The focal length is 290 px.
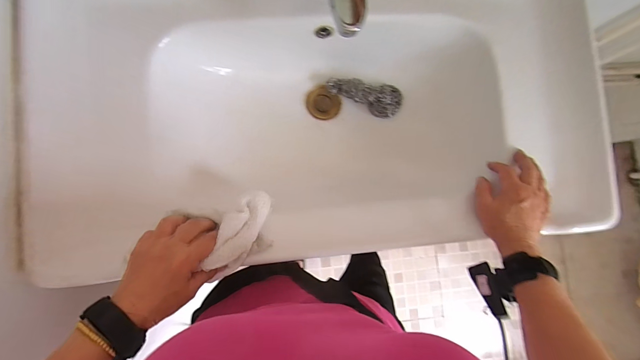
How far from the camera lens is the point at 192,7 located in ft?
1.367

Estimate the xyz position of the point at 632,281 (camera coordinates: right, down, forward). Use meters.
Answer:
(1.307, 0.426, 1.208)

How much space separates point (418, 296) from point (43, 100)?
128.8 centimetres

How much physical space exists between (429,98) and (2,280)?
2.088 ft

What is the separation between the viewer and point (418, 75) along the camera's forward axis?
52.0cm

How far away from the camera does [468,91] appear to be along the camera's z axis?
482mm

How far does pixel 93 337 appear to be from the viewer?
26.2cm

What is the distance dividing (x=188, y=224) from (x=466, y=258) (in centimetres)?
118.0

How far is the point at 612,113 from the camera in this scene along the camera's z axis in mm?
1280

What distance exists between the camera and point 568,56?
443 mm

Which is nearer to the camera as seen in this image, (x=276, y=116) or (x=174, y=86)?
(x=174, y=86)

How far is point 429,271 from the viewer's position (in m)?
1.224

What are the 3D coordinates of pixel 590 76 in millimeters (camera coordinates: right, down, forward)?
(403, -155, 430)

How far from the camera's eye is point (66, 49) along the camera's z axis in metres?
0.374

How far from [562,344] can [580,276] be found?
1.451 meters

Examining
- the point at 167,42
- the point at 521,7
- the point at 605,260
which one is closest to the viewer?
the point at 167,42

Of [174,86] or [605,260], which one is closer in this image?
[174,86]

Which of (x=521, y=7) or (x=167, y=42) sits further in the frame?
(x=521, y=7)

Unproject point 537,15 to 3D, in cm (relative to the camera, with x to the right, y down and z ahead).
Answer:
(34.3, -25.9, 45.4)

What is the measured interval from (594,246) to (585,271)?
123mm

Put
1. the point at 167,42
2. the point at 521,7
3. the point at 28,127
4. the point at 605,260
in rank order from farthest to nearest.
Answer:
1. the point at 605,260
2. the point at 521,7
3. the point at 167,42
4. the point at 28,127

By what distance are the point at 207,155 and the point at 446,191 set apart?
1.258 ft

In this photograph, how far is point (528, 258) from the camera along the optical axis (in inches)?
13.82
